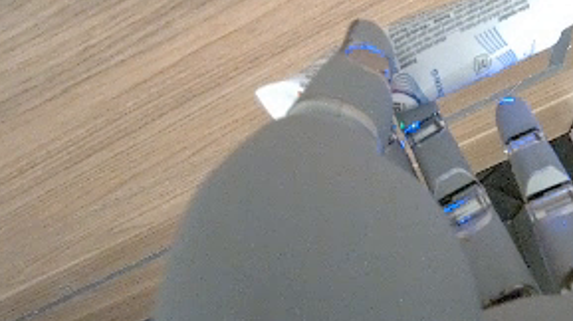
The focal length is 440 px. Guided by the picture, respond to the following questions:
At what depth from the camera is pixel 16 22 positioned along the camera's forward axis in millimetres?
245

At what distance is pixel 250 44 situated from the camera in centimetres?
28.9

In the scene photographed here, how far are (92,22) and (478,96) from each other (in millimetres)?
341

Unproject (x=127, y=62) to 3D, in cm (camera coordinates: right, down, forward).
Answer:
(-8.4, -5.0, 28.3)

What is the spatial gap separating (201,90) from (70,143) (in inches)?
3.66

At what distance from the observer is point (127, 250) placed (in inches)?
21.50

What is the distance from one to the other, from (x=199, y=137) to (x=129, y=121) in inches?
2.12

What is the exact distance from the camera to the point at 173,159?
15.37 inches

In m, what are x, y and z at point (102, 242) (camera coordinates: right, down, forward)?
(-0.177, 0.079, 0.505)

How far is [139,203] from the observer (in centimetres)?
44.8

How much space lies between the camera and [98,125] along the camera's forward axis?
0.33m

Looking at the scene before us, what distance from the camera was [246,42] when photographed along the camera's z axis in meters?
0.29

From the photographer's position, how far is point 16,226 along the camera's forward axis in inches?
16.77

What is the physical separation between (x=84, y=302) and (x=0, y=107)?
17.24 inches

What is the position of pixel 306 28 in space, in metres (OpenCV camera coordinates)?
(0.015, -0.075, 0.286)

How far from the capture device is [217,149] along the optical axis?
0.39m

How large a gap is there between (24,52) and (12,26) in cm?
1.8
